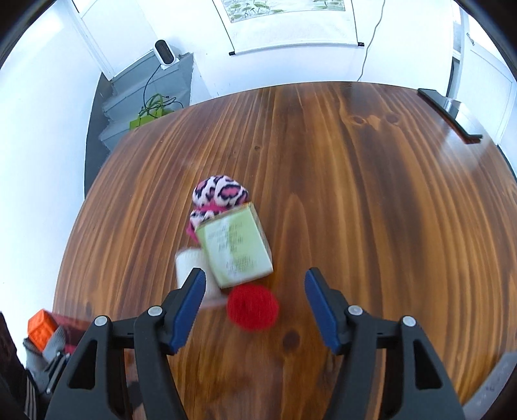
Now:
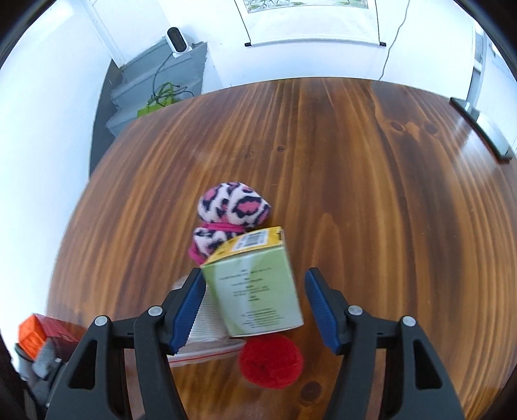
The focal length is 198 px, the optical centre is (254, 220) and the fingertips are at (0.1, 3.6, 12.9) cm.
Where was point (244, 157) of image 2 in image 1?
[228, 157]
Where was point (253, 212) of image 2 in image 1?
[234, 196]
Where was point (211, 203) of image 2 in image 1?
[202, 191]
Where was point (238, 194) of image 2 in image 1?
[222, 182]
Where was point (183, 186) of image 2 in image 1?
[179, 183]
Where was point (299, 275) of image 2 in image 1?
[272, 241]
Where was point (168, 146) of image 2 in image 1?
[164, 152]
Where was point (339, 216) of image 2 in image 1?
[303, 195]
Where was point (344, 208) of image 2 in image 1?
[308, 189]
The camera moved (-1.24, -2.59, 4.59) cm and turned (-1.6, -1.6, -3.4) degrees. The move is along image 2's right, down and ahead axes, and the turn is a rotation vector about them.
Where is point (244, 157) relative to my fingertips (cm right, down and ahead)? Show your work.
Same point in image 1: (228, 157)
Lens distortion: small
Corrected for the turn = (228, 157) rotated by (1.6, 1.6, 3.4) degrees = (237, 150)
Disparity in x = 237 - 244 = -7 px, too small to triangulate
Depth by eye ≈ 22.2 cm
Right of the camera = (x - centre x) * depth / focal length = (244 - 254) * 22.2 / 198 = -1.1 cm
Down from the camera = (y - centre y) * depth / focal length = (157 - 220) * 22.2 / 198 = -7.1 cm
From the fingertips = (right, down, depth) - fingertips = (-1.1, -7.1, 22.2) - (0.1, 3.6, 12.9) = (-1.2, -10.7, 9.3) cm
Is that point where the fingertips would close? no
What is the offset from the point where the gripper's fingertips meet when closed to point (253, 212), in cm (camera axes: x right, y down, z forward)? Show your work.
Same point in image 1: (234, 196)
Lens distortion: small
Corrected for the turn = (234, 196) rotated by (1.6, 1.6, 3.4) degrees = (241, 189)
Disparity in y = 189 - 212 = -23 px
Pixels from centre = 189 - 220 = -31 px
Depth = (focal length * move down - pixels from centre * move ahead) / disparity = (198 * (-2.59) - (-31) * 4.59) / (-23) = (-512.82 - (-142.29)) / (-23) = -370.53 / (-23) = 16.1 cm
Right of the camera = (x - centre x) * depth / focal length = (253 - 254) * 16.1 / 198 = -0.1 cm
Down from the camera = (y - centre y) * depth / focal length = (212 - 220) * 16.1 / 198 = -0.7 cm
From the fingertips = (right, down, depth) - fingertips = (-0.1, -0.7, 16.1) - (0.1, 3.6, 12.9) = (-0.2, -4.3, 3.2) cm
Is that point where the fingertips would close? no
